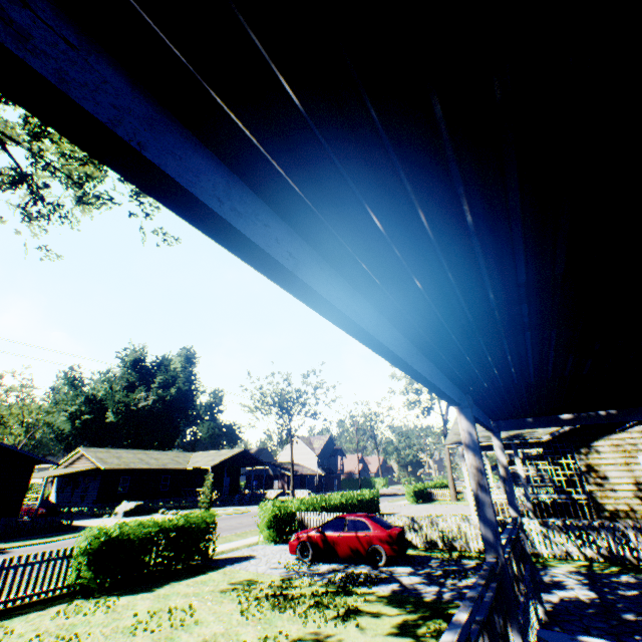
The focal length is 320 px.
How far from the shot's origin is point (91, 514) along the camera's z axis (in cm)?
3225

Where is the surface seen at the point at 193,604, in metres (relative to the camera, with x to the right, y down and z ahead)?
(-3.60, 7.98, 9.04)

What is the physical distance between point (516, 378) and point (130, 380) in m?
69.0

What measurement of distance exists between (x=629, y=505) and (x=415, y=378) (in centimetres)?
1642

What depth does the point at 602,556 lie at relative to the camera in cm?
1184

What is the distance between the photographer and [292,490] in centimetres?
4903

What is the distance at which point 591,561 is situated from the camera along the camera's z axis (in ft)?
39.5

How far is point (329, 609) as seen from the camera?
8.44 meters

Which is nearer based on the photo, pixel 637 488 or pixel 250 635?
pixel 250 635

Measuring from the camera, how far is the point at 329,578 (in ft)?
35.1

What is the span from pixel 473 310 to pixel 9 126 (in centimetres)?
1833

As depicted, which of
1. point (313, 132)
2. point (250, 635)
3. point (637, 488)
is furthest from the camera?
point (637, 488)

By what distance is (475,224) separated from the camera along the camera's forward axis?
74.3 inches

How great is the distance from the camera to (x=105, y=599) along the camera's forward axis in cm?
958

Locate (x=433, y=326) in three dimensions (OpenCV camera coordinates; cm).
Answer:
(113, 6, 320)

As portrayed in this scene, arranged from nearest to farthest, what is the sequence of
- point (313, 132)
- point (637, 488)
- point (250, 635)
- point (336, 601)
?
1. point (313, 132)
2. point (250, 635)
3. point (336, 601)
4. point (637, 488)

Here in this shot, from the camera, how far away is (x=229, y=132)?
1.35 metres

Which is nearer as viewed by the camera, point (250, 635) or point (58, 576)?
point (250, 635)

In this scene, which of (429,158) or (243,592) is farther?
(243,592)

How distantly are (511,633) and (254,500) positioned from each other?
145 ft

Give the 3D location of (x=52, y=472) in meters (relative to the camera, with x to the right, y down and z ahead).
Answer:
(-27.66, 15.67, 33.09)

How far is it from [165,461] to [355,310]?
152 feet

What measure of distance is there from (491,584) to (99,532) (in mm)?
11769
